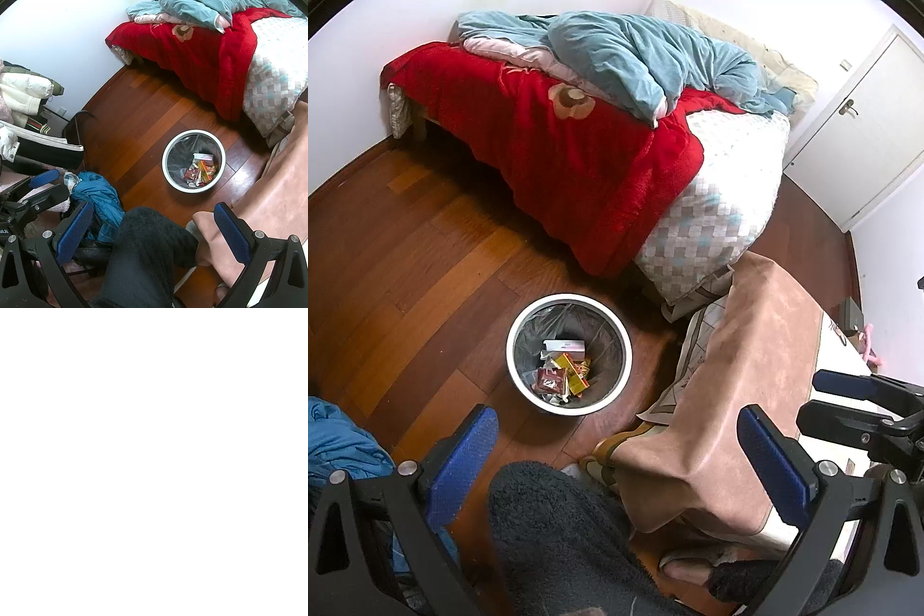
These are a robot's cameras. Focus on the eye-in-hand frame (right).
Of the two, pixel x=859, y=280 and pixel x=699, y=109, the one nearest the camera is pixel x=699, y=109.
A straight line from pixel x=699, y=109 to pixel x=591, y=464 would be 47.7 inches long.
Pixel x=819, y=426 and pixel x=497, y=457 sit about 29.5 inches from each other.
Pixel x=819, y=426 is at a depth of 4.2 inches.
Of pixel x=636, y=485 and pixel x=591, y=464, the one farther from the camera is pixel x=591, y=464.
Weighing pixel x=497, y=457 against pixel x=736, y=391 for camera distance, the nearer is pixel x=736, y=391.
